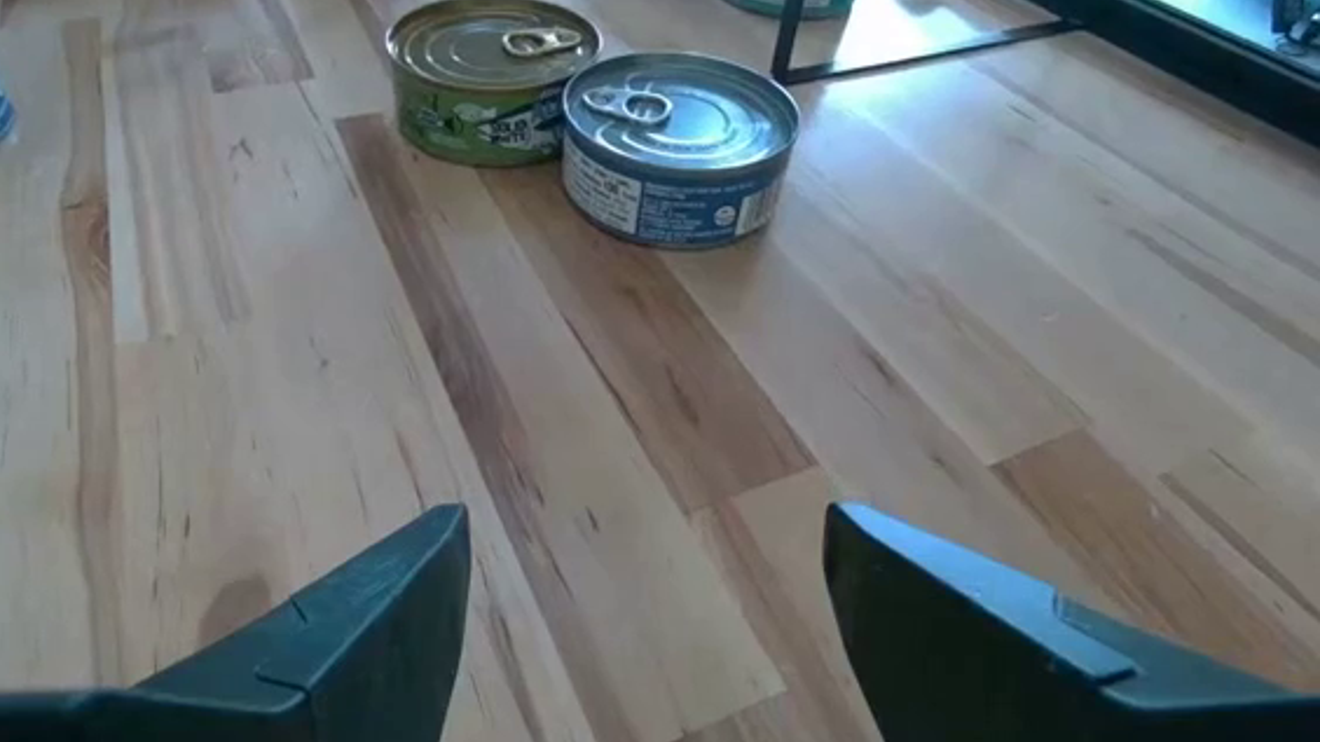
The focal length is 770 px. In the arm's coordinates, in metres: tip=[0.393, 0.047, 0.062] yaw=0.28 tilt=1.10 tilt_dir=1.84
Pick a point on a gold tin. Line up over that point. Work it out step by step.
Gold tin: at (495, 78)
Where the gripper would land: (631, 722)
Offset right in the picture ≈ -0.045 m
Offset up in the picture ≈ 0.224 m
Picture right, in the arm's axes = (cos(yaw), sin(yaw)) = (cos(0.28), sin(0.28)) = (0.961, 0.276)
Picture up, in the arm's axes = (-sin(yaw), cos(yaw)) = (-0.276, 0.961)
Move = offset right * picture right + offset up * picture up = -0.045 * (0.961, 0.276) + 0.224 * (-0.276, 0.961) = (-0.105, 0.203) m
New position = tip + move = (0.393, 0.047) + (-0.105, 0.203) = (0.288, 0.250) m
Length of the move = sqrt((-0.105)^2 + 0.203^2) = 0.229 m
Lined up already (within 0.02 m)? 0.229 >= 0.02, so no
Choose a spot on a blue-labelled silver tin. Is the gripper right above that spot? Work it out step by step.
Blue-labelled silver tin: at (682, 141)
Where the gripper would land: (631, 722)
Offset right in the picture ≈ 0.024 m
Offset up in the picture ≈ 0.187 m
Picture right, in the arm's axes = (cos(yaw), sin(yaw)) = (cos(0.28), sin(0.28)) = (0.961, 0.276)
Picture up, in the arm's axes = (-sin(yaw), cos(yaw)) = (-0.276, 0.961)
Move = offset right * picture right + offset up * picture up = 0.024 * (0.961, 0.276) + 0.187 * (-0.276, 0.961) = (-0.029, 0.186) m
New position = tip + move = (0.393, 0.047) + (-0.029, 0.186) = (0.364, 0.233) m
Length of the move = sqrt((-0.029)^2 + 0.186^2) = 0.188 m
Lined up (within 0.02 m)? 0.188 >= 0.02, so no
